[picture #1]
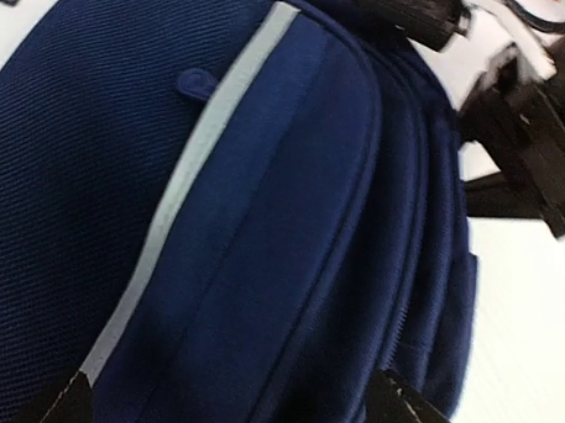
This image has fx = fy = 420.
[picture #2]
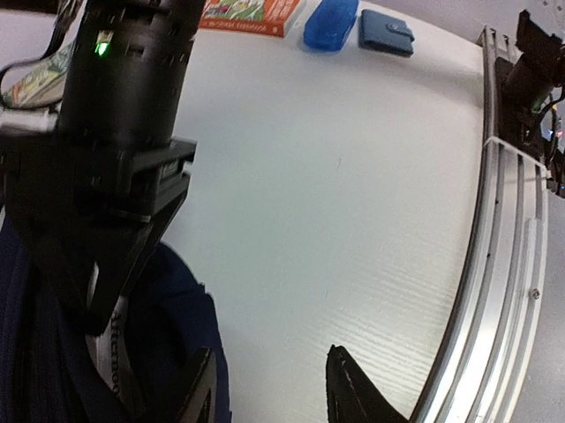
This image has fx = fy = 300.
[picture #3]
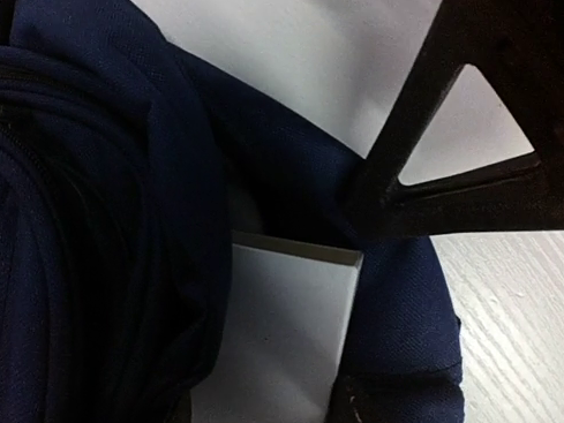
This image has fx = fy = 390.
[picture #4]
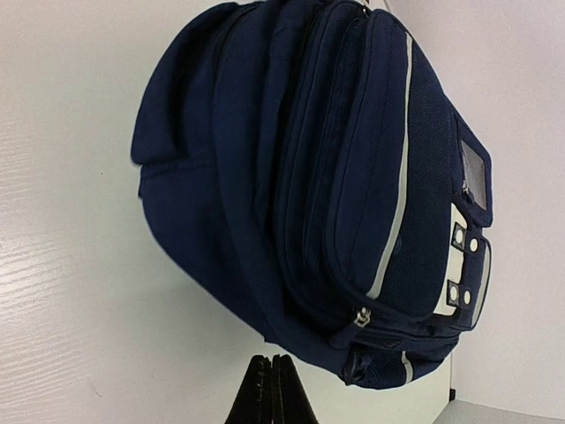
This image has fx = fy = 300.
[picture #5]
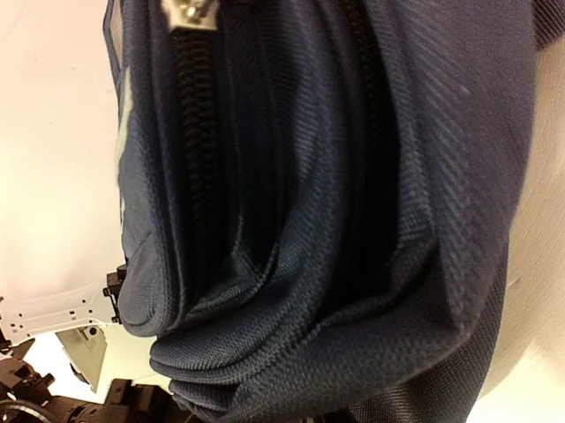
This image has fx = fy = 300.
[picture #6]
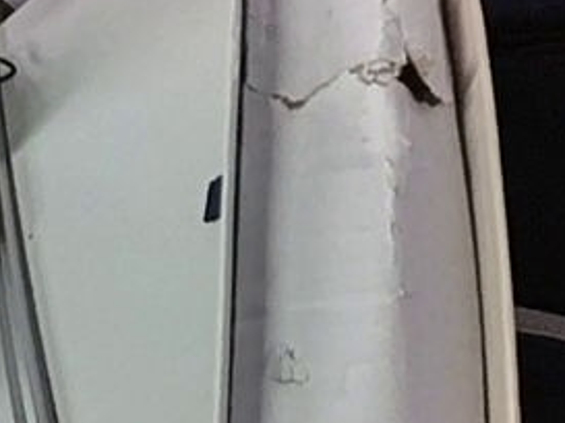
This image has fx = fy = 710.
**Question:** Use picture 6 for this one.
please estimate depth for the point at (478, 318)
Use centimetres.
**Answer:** 9.3 centimetres

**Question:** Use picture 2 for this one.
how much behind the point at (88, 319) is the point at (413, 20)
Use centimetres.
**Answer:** 29.5 centimetres

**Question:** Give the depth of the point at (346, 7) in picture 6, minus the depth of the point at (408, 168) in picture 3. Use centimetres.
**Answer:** -5.3 centimetres

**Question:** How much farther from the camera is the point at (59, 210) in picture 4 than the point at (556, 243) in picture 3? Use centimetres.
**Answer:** 3.4 centimetres

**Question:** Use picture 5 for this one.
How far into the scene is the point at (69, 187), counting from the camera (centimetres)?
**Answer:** 49.3 centimetres

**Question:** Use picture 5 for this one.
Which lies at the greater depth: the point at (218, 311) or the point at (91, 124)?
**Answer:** the point at (91, 124)

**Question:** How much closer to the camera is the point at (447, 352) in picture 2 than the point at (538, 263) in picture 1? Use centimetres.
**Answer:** 5.3 centimetres

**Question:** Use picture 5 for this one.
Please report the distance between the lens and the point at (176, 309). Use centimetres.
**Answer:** 7.3 centimetres

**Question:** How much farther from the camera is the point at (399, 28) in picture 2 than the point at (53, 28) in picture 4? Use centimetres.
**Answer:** 20.3 centimetres

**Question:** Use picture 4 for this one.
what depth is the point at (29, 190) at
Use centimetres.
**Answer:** 16.4 centimetres

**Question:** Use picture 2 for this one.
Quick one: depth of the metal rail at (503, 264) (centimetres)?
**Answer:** 22.2 centimetres

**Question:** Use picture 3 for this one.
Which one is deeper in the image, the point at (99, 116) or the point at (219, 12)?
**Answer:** the point at (219, 12)

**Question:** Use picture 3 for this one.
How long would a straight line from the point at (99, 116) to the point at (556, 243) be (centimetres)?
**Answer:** 18.7 centimetres

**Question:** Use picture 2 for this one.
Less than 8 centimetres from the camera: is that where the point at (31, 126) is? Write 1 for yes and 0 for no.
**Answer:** 0

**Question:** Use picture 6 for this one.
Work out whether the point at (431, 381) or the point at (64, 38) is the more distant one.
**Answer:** the point at (64, 38)

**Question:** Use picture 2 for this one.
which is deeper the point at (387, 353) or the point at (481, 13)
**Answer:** the point at (481, 13)

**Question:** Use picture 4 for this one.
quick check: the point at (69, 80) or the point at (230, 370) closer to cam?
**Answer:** the point at (69, 80)

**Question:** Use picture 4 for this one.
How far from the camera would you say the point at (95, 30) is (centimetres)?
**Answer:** 19.3 centimetres

